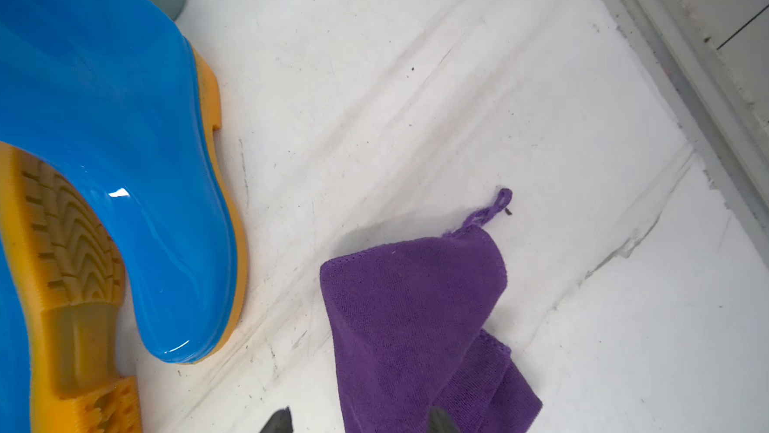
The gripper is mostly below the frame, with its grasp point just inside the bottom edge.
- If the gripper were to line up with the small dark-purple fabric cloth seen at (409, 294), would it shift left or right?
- right
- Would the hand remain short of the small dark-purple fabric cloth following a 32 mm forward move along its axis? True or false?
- true
